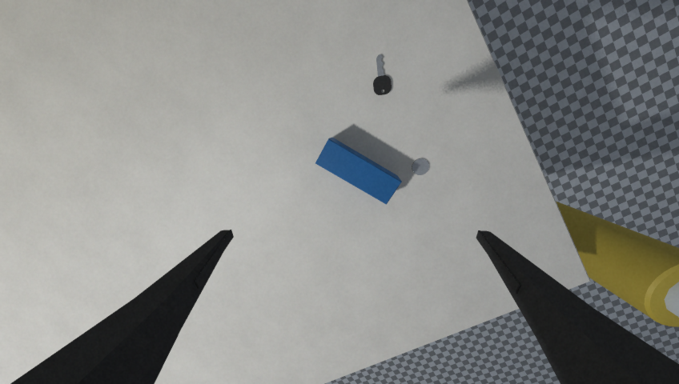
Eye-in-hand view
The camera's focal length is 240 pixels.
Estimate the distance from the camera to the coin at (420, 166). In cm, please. 28.2
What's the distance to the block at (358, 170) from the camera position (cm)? 25.5
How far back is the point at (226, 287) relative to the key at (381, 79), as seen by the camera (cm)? 9.2
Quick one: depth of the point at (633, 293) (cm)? 29.6
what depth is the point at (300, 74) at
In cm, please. 26.9
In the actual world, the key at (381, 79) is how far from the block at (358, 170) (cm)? 10.2
